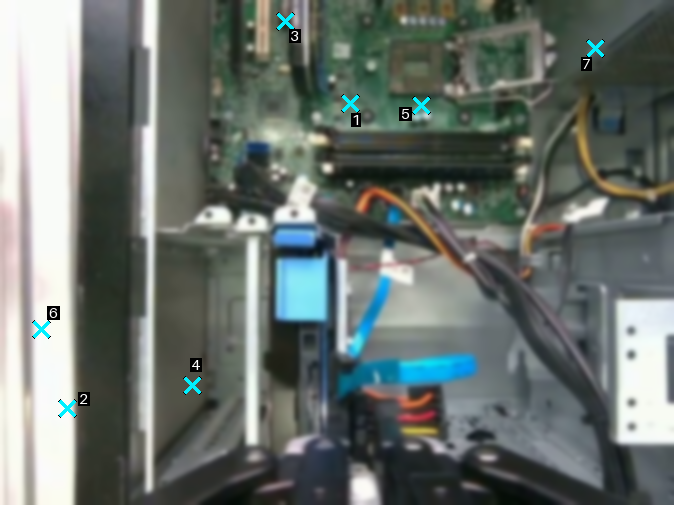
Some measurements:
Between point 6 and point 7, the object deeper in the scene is point 6.
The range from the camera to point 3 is 0.32 meters.
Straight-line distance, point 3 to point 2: 0.35 meters.
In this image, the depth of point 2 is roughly 0.33 meters.
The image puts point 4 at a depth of 0.28 meters.
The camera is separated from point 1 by 0.32 meters.
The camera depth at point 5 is 0.32 meters.
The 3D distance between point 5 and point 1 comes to 0.06 meters.
